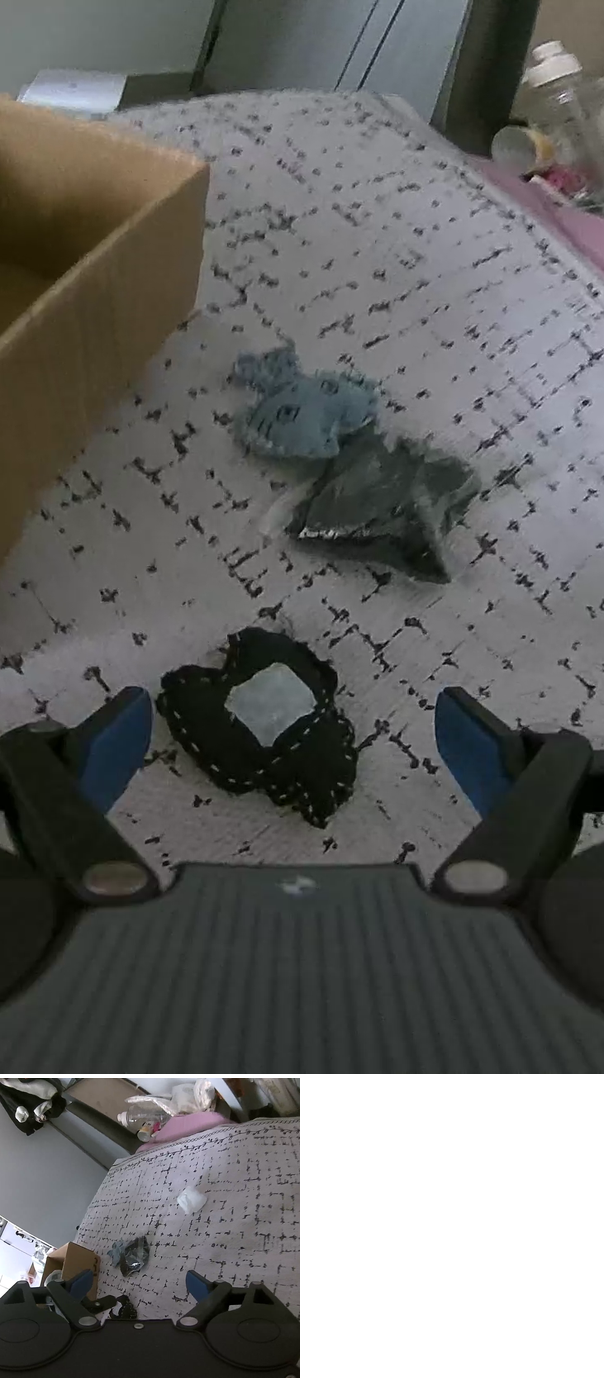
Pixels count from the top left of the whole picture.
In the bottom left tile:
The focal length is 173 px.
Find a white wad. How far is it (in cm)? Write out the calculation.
Location: (191, 1200)
Endpoints: (182, 1191), (200, 1209)
Apparent size = sqrt((200 - 182)^2 + (1209 - 1191)^2) = 25 px
Physical size ≈ 4.3 cm
Distance = focal length * physical size / apparent size = 173 * 4.3 / 25 = 29.8 cm
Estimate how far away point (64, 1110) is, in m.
1.023
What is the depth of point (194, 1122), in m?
0.429
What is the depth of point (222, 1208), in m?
0.247
